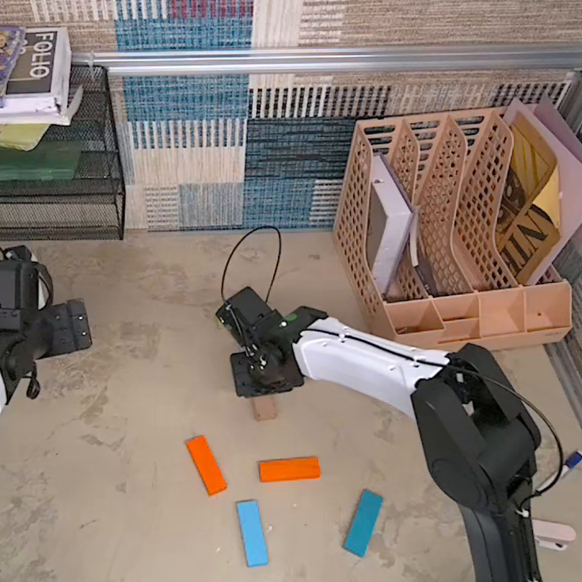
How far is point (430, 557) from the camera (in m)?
0.839
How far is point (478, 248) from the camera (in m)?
1.129
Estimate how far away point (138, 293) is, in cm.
114.8
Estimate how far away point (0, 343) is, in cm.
59.9
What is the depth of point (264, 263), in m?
1.192
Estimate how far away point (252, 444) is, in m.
0.948
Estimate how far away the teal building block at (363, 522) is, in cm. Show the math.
Real size ≈ 9.3 cm
Endpoints: (353, 553), (373, 492)
Size in the image = √((373 - 353)² + (553 - 492)²) = 64 px
Focal length ≈ 600 px
Depth = focal length · real size / size in the image = 600 · 9.3 / 64 = 87.2 cm
